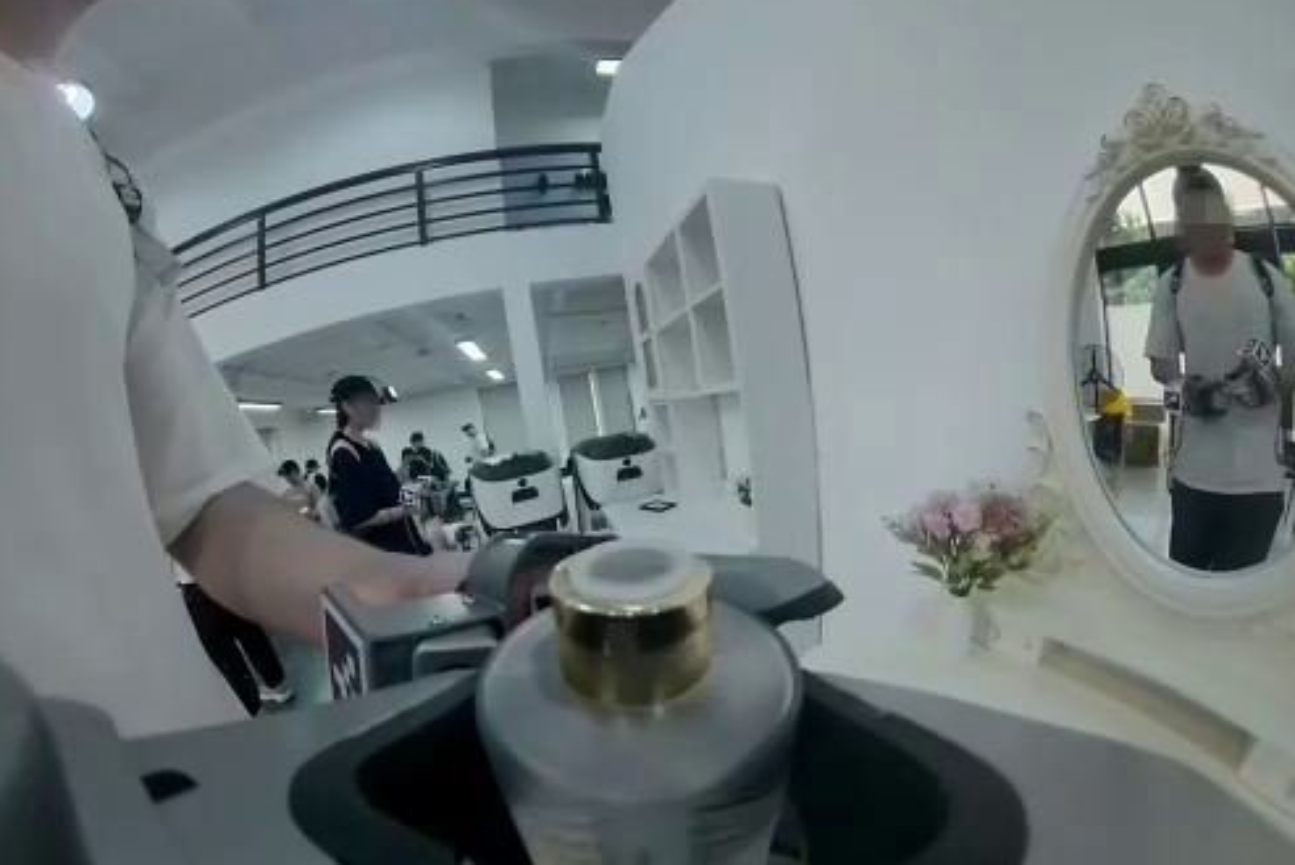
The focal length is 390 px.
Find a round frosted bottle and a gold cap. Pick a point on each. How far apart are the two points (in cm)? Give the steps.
Round frosted bottle: pixel (639, 790), depth ≈ 5.3 cm
Gold cap: pixel (634, 619), depth ≈ 5.9 cm
Offset across the image ≈ 2.7 cm
Depth offset = 5.9 - 5.3 = 0.6 cm
Straight-line distance = √(offset across the image² + depth offset²) = √(2.7² + 0.6²) = 2.8 cm
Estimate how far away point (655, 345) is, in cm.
165.5
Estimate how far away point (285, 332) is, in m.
2.464
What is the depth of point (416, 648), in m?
0.110
